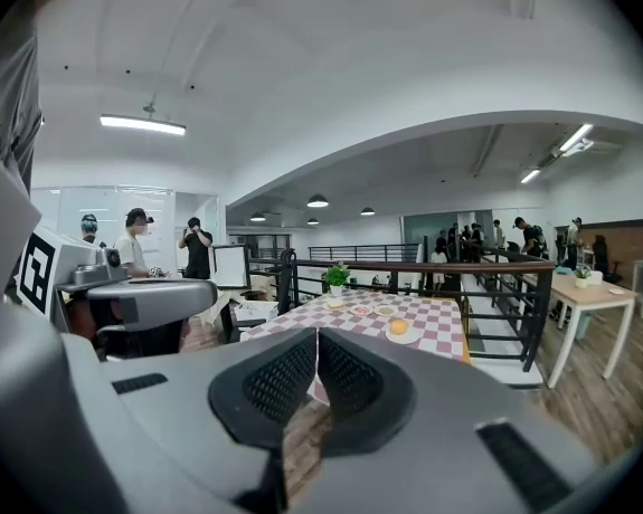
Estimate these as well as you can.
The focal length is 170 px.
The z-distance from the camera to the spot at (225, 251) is 1.55 m.
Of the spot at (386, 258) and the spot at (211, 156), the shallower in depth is the spot at (211, 156).
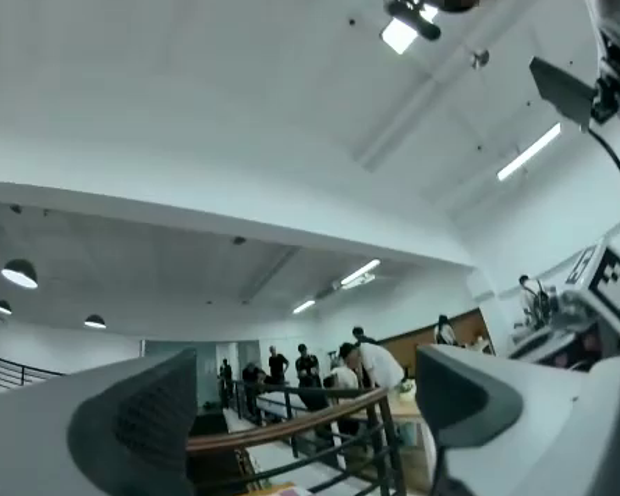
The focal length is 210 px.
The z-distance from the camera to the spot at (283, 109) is 2.10 m.
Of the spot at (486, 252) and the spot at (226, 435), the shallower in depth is the spot at (226, 435).
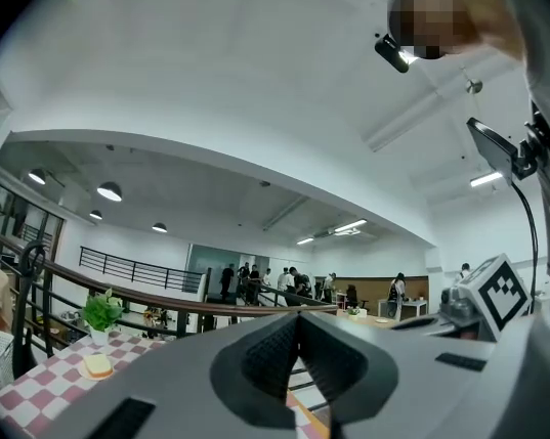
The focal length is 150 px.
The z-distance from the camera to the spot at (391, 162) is 2.47 m.
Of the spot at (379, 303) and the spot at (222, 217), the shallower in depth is the spot at (379, 303).
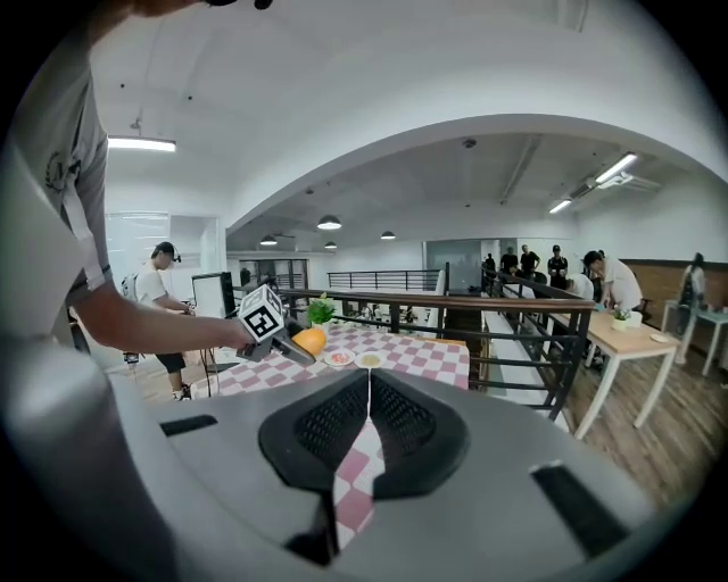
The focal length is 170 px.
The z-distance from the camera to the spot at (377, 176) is 3.76 m.
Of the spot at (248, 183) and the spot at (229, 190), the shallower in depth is the spot at (248, 183).
